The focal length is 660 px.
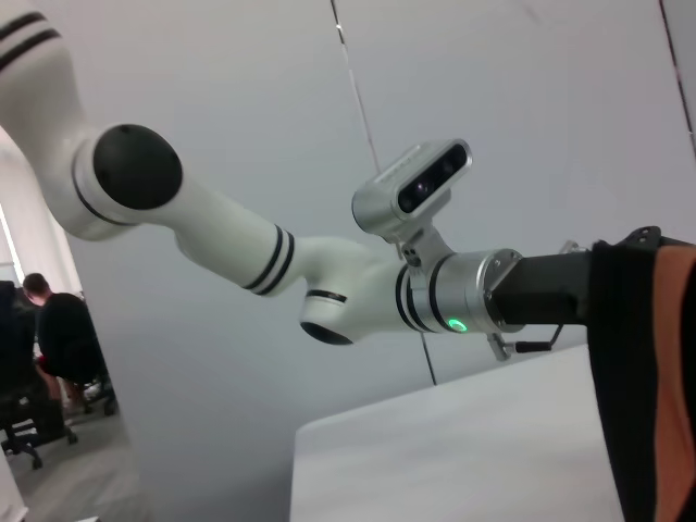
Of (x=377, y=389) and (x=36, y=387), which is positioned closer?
(x=377, y=389)

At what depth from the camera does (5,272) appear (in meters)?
3.776

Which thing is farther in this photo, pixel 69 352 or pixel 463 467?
pixel 69 352

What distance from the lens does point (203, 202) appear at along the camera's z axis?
0.467m

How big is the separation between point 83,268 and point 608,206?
26.11 inches

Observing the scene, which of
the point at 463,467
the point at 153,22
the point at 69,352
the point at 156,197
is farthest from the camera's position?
the point at 69,352

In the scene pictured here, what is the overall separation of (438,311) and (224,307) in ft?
1.367

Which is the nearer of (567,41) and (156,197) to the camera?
(156,197)

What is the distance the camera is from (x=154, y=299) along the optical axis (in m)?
0.810

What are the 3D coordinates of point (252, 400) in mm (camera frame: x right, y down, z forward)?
(-129, 175, 834)

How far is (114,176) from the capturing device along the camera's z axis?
42.3cm

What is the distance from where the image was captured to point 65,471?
3.073 m

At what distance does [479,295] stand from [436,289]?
1.56 inches

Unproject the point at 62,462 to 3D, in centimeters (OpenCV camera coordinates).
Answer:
(-141.3, 96.6, 321.0)

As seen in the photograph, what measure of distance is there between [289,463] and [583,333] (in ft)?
1.364

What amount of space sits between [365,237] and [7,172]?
3.720 m

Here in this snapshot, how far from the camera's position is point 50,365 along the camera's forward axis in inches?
130.61

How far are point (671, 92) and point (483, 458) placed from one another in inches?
21.74

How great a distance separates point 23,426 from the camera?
3395mm

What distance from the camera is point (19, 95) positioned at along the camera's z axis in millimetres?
401

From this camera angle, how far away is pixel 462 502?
52.9cm

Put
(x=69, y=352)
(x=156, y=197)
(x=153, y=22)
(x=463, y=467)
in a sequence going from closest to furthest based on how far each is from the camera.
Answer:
(x=156, y=197) < (x=463, y=467) < (x=153, y=22) < (x=69, y=352)

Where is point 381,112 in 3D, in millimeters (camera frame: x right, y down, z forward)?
(32, -186, 814)
